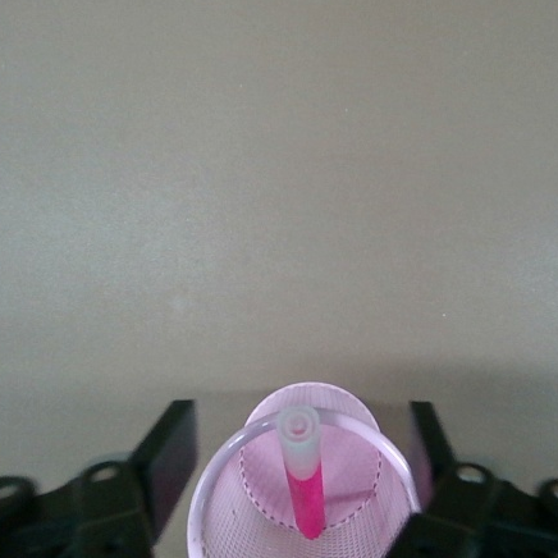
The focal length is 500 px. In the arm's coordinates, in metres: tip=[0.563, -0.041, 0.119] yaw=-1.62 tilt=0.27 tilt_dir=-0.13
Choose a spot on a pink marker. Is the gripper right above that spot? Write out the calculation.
Pink marker: pixel (306, 488)
Going straight down, the gripper lands at: (302, 437)
Offset right in the image ≈ -0.001 m
Offset up in the image ≈ -0.026 m
Image right, in the arm's axes = (cos(yaw), sin(yaw)) = (cos(-1.62), sin(-1.62)) = (-0.049, -0.999)
Image up, in the arm's axes = (-sin(yaw), cos(yaw)) = (0.999, -0.049)
Move = offset right × image right + offset up × image up = -0.001 × (-0.049, -0.999) + (-0.026) × (0.999, -0.049) = (-0.026, 0.002) m
Goal = tip + move = (0.563, -0.041) + (-0.026, 0.002) = (0.537, -0.039) m
Distance to move = √((-0.026)² + 0.002²) = 0.026 m
Lined up (within 0.02 m)? 0.026 ≥ 0.02, so no
